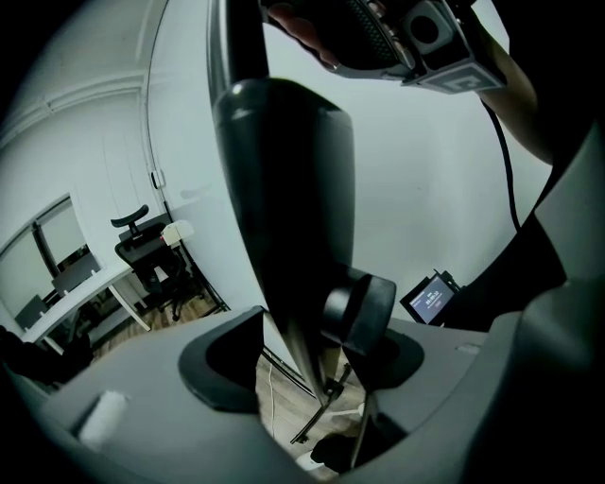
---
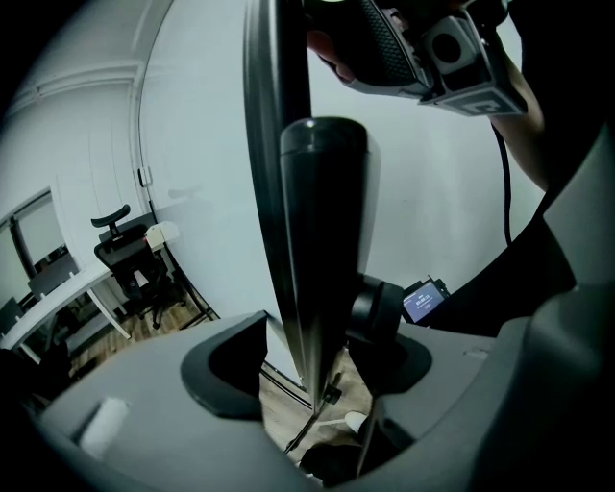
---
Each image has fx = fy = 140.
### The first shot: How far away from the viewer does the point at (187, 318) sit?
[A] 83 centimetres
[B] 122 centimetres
B

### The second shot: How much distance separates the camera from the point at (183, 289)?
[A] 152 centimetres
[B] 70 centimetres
A

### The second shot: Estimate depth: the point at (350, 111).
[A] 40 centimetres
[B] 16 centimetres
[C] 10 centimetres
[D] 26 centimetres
A

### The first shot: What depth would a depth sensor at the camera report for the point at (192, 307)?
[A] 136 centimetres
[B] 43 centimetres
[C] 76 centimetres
A

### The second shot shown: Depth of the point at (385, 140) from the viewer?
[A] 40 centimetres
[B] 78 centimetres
A

